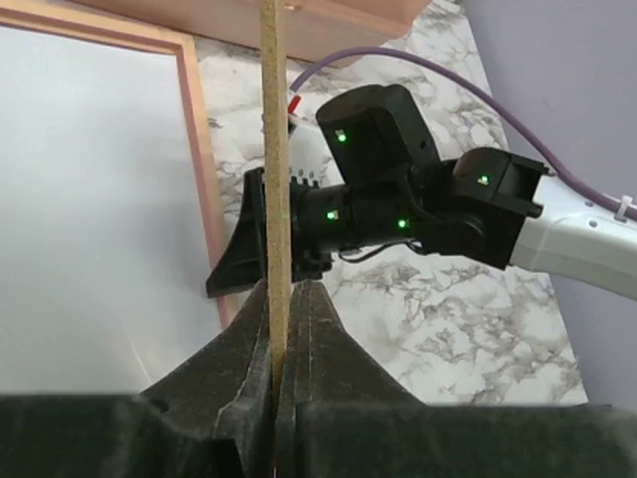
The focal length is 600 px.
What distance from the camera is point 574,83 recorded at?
0.937 m

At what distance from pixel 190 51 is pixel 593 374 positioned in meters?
0.744

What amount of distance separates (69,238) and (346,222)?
238 mm

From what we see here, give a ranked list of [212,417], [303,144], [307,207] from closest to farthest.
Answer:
[212,417], [307,207], [303,144]

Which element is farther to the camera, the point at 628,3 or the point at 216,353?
the point at 628,3

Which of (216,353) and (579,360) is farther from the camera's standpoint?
(579,360)

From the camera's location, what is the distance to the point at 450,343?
755mm

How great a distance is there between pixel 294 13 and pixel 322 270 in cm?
29.0

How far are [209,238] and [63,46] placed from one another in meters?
0.231

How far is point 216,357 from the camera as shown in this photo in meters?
0.094

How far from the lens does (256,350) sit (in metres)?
0.098

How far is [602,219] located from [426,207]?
4.66 inches

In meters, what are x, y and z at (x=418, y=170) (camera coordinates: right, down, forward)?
(0.073, -0.050, 0.434)

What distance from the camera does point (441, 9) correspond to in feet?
3.372

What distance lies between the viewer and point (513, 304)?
86.5 centimetres

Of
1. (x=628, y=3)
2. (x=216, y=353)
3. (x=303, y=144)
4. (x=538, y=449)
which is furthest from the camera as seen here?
(x=628, y=3)

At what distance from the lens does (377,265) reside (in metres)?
0.723

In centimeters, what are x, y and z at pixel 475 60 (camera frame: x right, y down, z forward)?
(27.4, -31.2, 103.5)

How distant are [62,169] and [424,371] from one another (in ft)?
1.491

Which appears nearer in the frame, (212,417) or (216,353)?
(212,417)

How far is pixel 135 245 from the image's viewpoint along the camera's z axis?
546mm

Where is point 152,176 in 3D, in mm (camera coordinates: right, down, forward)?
(-161, -60, 580)

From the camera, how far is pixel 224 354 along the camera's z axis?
9.5 cm
